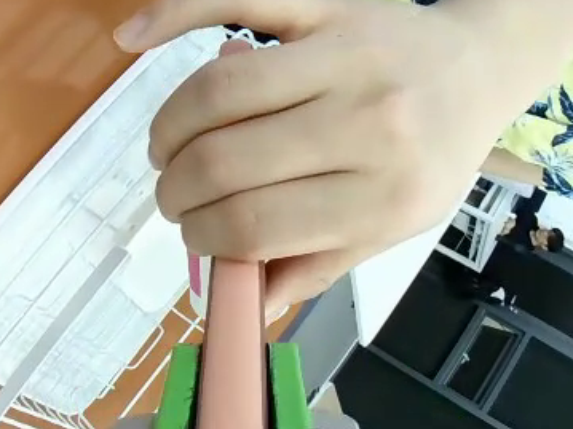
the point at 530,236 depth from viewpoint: 442 centimetres.
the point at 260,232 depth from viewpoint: 20 centimetres.
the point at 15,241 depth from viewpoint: 48 centimetres.
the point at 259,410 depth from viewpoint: 12 centimetres.
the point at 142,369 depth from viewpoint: 77 centimetres.
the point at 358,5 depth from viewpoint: 21 centimetres.
